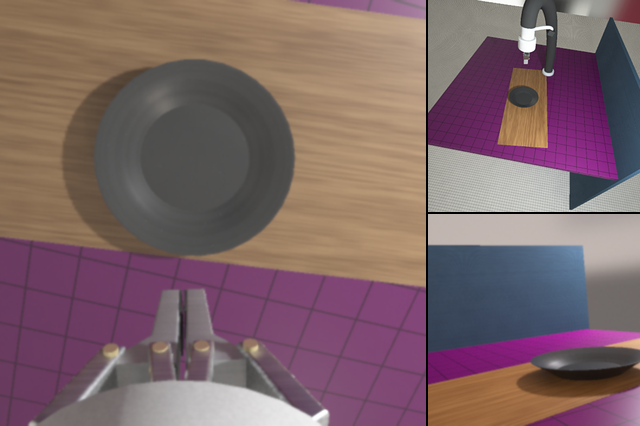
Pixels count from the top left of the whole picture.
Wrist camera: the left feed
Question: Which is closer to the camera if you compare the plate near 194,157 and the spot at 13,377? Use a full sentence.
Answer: Checking the plate near 194,157 against the spot at 13,377, the one with less depth is the plate near 194,157.

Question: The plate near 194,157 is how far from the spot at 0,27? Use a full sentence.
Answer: The straight-line distance between the spot at 0,27 and the plate near 194,157 is 0.210 m.

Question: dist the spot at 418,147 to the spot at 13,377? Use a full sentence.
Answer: The straight-line distance between the spot at 418,147 and the spot at 13,377 is 0.517 m.

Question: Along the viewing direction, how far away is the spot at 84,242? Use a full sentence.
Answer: The spot at 84,242 lies at roughly 0.463 m from the camera.

